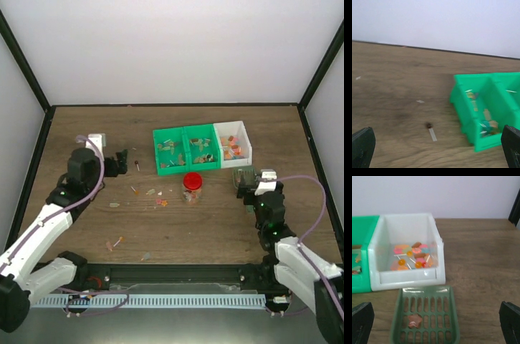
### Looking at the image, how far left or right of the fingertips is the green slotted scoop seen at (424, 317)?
left by 1.6 cm

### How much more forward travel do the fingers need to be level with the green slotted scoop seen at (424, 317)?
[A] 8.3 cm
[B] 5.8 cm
A

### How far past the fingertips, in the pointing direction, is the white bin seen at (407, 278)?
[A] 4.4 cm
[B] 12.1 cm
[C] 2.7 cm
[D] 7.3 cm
B

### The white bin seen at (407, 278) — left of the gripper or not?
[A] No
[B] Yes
B

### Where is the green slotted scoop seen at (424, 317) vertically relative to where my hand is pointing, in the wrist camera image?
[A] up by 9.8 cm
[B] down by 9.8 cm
B

